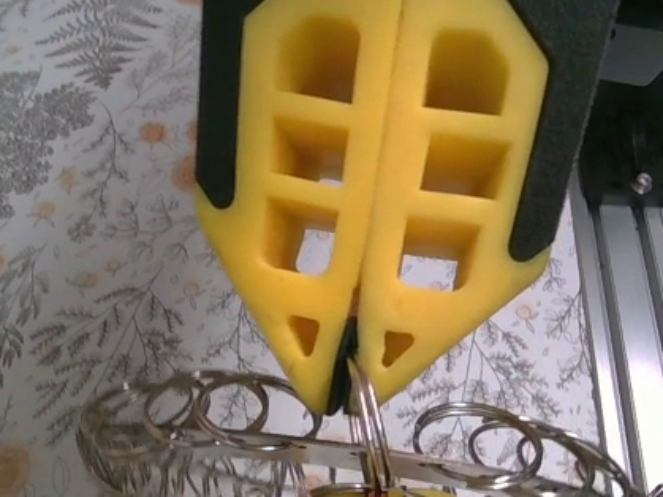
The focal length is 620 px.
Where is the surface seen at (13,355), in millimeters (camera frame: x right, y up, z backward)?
(-183, -62, -364)

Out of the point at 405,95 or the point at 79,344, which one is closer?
the point at 405,95

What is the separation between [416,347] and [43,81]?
0.500 m

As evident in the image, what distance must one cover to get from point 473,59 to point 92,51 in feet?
1.665

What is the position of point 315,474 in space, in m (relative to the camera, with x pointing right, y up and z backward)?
(-0.008, -0.117, -0.313)

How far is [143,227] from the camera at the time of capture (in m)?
0.415

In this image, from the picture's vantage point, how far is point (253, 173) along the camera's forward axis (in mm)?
86

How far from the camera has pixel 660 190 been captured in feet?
1.324

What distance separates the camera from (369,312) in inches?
3.45

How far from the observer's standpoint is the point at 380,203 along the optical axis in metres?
0.084

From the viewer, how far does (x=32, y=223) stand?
42.0cm

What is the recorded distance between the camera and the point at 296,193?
0.281ft

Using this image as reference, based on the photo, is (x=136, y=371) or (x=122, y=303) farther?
(x=122, y=303)

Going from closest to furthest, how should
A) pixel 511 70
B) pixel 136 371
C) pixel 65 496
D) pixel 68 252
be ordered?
pixel 511 70 → pixel 65 496 → pixel 136 371 → pixel 68 252

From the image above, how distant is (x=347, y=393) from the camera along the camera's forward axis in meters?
0.092

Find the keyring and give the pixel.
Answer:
[276, 448]

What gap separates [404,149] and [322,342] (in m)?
0.030
